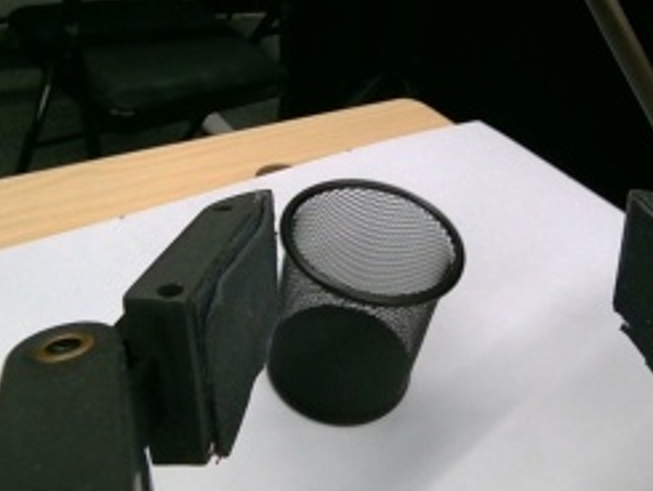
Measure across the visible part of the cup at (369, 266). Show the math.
Real span: about 12.8 cm
Opposite edges: (355, 422), (377, 183)
Span in the image = sqrt((377 - 355)^2 + (422 - 183)^2) = 240 px
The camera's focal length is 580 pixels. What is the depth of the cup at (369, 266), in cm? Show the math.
Depth = focal length * real span / span in the image = 580 * 12.8 / 240 = 30.9 cm
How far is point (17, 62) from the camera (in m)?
1.730
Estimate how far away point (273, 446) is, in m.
0.288
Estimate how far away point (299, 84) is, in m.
1.558
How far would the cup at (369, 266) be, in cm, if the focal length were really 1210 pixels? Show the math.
Depth = focal length * real span / span in the image = 1210 * 12.8 / 240 = 64.5 cm
